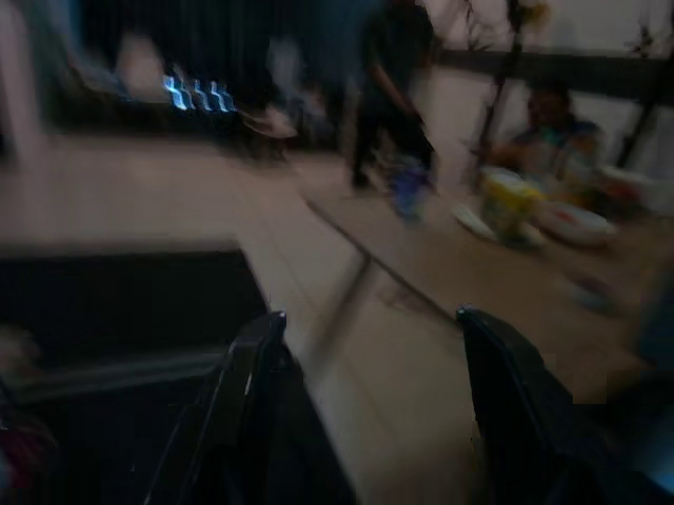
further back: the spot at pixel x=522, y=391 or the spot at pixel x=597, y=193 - The spot at pixel x=597, y=193.
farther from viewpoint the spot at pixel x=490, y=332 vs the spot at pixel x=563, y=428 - The spot at pixel x=490, y=332.
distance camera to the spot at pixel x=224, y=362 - 84 millimetres.
